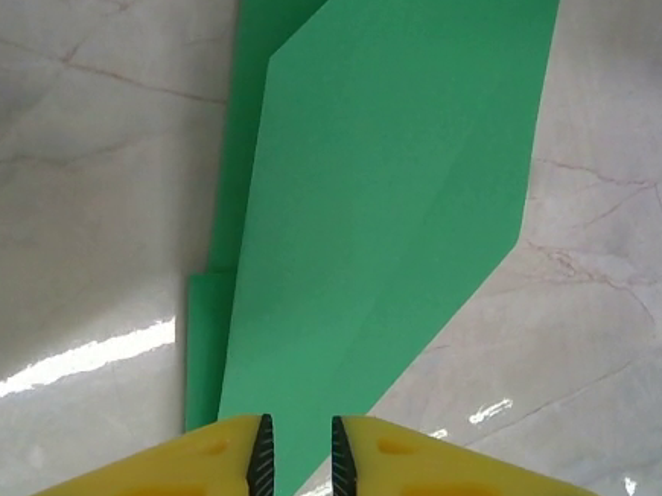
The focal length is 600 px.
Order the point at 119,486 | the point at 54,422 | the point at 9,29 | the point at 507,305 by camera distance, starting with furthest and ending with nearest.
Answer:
the point at 507,305, the point at 54,422, the point at 9,29, the point at 119,486

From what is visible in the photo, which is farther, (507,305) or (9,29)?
(507,305)

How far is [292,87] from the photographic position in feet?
0.34

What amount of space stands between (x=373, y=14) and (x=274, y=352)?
6.9cm

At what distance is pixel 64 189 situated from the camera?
104 mm

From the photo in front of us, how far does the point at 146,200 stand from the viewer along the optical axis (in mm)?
113

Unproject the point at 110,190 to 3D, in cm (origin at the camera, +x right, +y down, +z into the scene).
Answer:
(-4.1, -1.1, 10.9)

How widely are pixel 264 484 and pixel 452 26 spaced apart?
0.313 feet

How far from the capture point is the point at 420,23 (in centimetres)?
11.8

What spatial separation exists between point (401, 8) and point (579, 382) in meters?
0.16

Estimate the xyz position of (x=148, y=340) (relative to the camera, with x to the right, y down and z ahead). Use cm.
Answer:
(-3.7, 1.9, 12.1)

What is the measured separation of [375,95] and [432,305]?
0.220 ft

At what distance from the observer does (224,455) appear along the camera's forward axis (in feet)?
0.25

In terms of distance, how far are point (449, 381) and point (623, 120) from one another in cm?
9.9

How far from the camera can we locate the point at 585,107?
179 millimetres

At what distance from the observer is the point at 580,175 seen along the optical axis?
187 millimetres

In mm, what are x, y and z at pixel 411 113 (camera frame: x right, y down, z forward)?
(17, -28, 123)

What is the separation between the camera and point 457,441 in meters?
0.19

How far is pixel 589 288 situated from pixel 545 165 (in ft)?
0.17

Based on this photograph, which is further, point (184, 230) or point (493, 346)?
point (493, 346)

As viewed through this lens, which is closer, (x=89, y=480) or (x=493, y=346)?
(x=89, y=480)

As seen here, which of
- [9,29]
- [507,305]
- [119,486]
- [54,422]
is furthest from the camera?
[507,305]

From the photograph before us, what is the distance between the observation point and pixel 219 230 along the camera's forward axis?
123 mm
